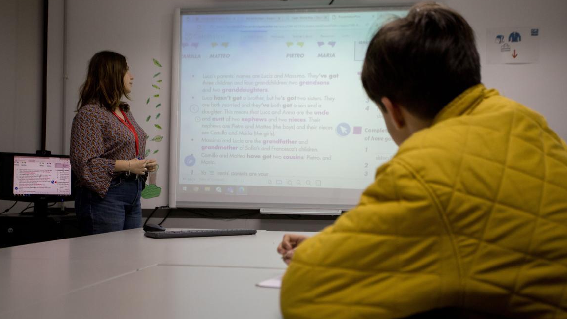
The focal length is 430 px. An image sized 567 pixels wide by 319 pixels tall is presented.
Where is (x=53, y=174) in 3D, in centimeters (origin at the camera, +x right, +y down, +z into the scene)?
(-163, 11, 302)

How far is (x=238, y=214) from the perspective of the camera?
10.6 ft

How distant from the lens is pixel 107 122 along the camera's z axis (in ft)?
7.14

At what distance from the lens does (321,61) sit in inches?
123

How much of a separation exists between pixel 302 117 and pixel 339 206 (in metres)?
0.70

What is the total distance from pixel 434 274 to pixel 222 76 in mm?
2815

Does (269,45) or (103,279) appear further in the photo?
(269,45)

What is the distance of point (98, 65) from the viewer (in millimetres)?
2255

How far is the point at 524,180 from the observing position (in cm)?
60

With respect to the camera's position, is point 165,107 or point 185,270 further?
point 165,107

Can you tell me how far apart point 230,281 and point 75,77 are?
3061 mm

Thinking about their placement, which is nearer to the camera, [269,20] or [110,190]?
[110,190]

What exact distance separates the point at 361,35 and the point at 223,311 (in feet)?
8.94

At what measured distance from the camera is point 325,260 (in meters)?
0.62

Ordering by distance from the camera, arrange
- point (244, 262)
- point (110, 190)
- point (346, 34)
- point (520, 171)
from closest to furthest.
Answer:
point (520, 171), point (244, 262), point (110, 190), point (346, 34)

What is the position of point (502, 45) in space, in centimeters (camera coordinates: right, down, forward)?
(155, -81, 305)

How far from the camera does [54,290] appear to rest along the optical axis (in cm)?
87

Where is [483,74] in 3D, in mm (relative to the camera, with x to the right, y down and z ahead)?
(1418, -600, 3049)

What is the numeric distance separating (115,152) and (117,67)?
454 millimetres

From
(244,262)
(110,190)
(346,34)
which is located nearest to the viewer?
(244,262)

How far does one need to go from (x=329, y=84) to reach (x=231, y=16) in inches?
34.9

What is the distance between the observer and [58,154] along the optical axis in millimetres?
3323

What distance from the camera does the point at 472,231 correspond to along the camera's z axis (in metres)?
0.58
